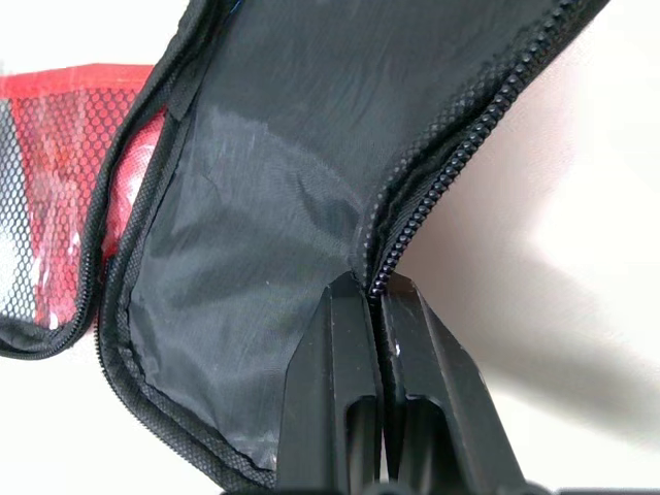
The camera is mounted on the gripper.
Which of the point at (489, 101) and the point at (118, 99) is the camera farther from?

the point at (118, 99)

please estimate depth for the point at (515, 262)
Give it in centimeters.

11.8 cm

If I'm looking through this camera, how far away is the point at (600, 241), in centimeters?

11.3 cm

